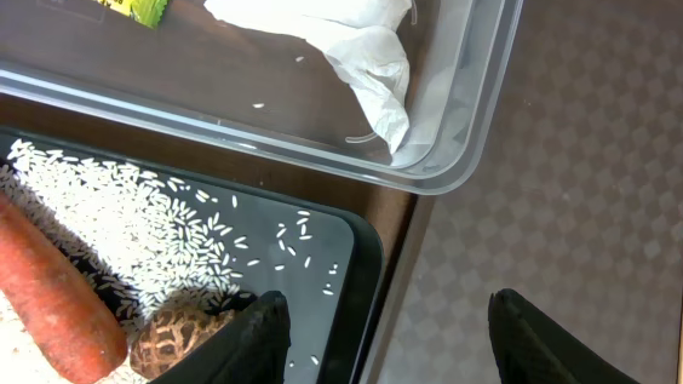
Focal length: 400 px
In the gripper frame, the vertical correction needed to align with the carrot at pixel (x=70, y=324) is 7 centimetres down.
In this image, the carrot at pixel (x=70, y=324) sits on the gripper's left.
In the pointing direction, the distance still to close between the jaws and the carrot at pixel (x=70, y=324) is 6 centimetres.
